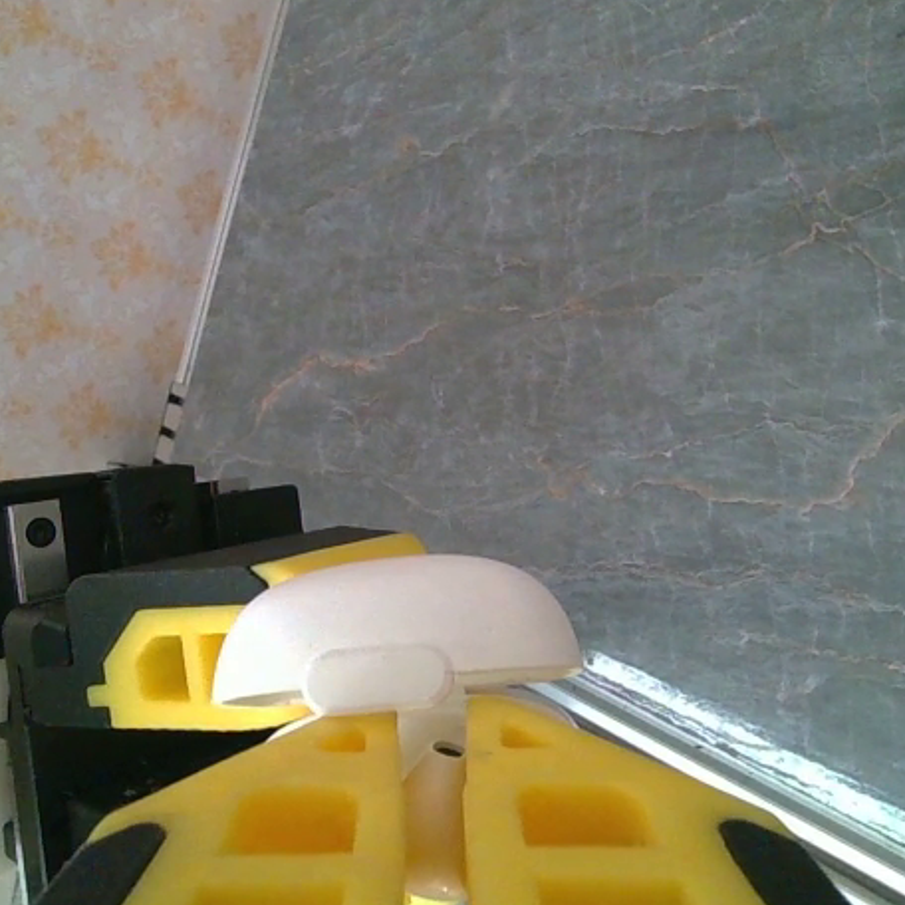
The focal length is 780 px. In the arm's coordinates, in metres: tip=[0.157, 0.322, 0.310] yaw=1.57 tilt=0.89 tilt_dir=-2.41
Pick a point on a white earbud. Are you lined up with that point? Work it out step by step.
White earbud: at (433, 792)
Where the gripper would land, going straight down: (889, 617)
Error right in the image ≈ 0.003 m
Error up in the image ≈ -0.004 m
Image right, in the arm's axes = (cos(yaw), sin(yaw)) = (cos(1.57), sin(1.57)) = (0.001, 1.000)
Image up, in the arm's axes = (-sin(yaw), cos(yaw)) = (-1.000, 0.001)
Move = error right · image right + error up · image up = 0.003 · (0.001, 1.000) + (-0.004) · (-1.000, 0.001) = (0.004, 0.003) m
Goal = tip + move = (0.157, 0.322) + (0.004, 0.003) = (0.161, 0.325) m
Length of the move = √(0.004² + 0.003²) = 0.005 m
Lined up (within 0.02 m)? 0.005 < 0.02, so yes
